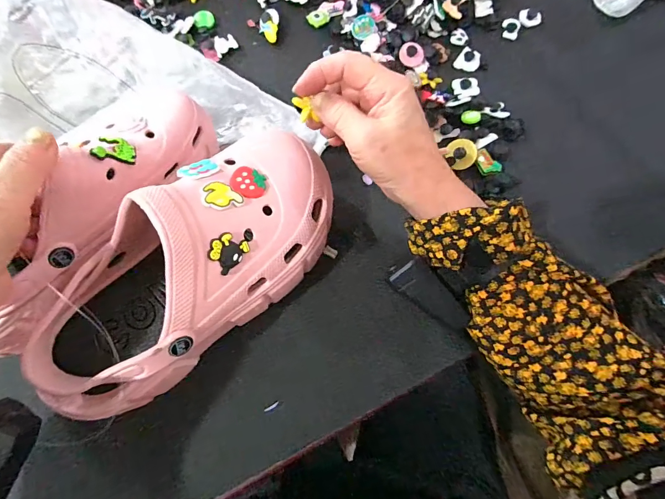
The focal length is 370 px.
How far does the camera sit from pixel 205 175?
255mm

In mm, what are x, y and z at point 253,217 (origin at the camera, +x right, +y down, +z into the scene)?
(-57, -23, 265)

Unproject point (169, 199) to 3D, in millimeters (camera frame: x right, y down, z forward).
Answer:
(-102, -31, 230)

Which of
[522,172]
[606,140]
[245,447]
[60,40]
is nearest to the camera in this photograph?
[245,447]

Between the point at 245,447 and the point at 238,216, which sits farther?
the point at 245,447

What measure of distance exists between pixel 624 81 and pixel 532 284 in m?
0.47

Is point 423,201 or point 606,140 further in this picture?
point 606,140

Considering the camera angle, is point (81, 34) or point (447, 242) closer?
point (447, 242)

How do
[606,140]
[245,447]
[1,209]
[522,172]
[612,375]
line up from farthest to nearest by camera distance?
[522,172]
[606,140]
[245,447]
[612,375]
[1,209]

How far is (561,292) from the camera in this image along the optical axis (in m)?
0.27

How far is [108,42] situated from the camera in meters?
0.39

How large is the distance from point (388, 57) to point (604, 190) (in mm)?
473

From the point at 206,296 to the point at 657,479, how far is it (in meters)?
0.29

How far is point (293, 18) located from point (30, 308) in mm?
401

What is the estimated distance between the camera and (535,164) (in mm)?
686

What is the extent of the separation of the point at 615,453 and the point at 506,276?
12.5 cm

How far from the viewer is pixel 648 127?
21.70 inches

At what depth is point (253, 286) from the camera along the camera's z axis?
26.8cm

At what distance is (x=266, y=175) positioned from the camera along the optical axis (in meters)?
0.28

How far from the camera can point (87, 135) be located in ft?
1.00

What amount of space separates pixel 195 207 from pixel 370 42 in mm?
296

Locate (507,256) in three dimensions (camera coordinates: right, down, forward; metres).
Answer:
(0.117, 0.005, 0.252)

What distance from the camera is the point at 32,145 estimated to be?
22.2 centimetres
